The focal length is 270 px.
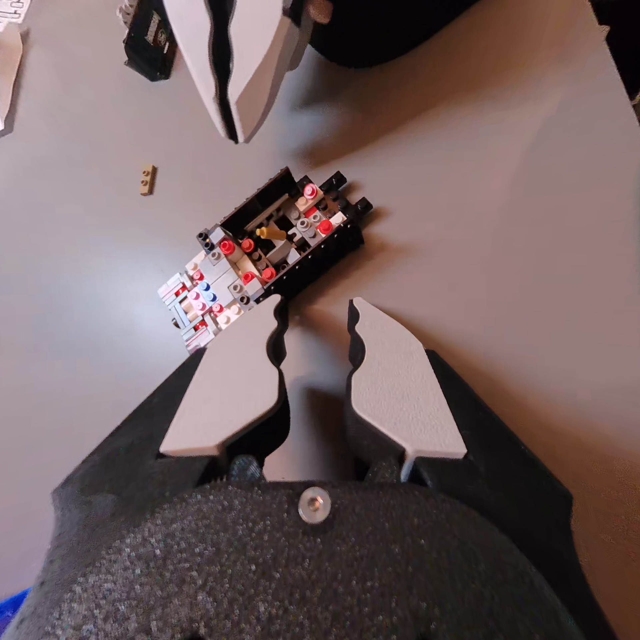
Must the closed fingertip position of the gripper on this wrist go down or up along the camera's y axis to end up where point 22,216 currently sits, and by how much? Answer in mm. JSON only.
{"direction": "up", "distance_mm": 80}

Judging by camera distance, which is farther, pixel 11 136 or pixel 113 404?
pixel 11 136

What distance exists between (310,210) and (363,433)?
0.126 m

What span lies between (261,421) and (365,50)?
0.737ft

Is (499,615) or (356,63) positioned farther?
(356,63)

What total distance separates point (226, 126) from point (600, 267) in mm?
198

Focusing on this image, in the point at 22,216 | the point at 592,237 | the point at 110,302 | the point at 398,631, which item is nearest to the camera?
the point at 398,631

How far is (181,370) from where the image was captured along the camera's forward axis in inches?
3.24

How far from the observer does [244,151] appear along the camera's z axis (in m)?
0.189

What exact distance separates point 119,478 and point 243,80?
0.533 ft

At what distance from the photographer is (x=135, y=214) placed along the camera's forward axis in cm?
20.2

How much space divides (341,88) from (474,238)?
13.6 cm

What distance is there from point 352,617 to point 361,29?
25.7 cm

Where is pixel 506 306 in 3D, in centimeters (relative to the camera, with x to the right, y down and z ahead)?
(9.0, -0.6, 13.0)

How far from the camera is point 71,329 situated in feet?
0.639

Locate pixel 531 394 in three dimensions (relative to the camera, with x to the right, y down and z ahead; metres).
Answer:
(0.095, 0.034, 0.121)

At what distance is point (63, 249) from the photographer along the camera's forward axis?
21.3 centimetres

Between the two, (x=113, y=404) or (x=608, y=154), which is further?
(x=113, y=404)

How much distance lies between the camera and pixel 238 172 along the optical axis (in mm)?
186

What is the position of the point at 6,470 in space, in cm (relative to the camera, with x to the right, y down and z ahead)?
(-21.4, 10.3, 18.3)

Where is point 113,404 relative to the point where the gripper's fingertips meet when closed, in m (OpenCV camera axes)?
(-0.133, 0.064, 0.030)

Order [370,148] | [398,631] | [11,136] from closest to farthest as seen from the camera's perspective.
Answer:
1. [398,631]
2. [370,148]
3. [11,136]

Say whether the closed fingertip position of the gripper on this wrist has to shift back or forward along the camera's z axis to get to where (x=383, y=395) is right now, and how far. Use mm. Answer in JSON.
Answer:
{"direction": "back", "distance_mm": 68}

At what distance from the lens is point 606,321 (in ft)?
0.390

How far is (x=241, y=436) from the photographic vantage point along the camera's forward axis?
0.064 meters

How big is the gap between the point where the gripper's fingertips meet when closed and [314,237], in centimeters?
3.6

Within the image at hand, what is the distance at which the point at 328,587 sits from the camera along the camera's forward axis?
4.0cm
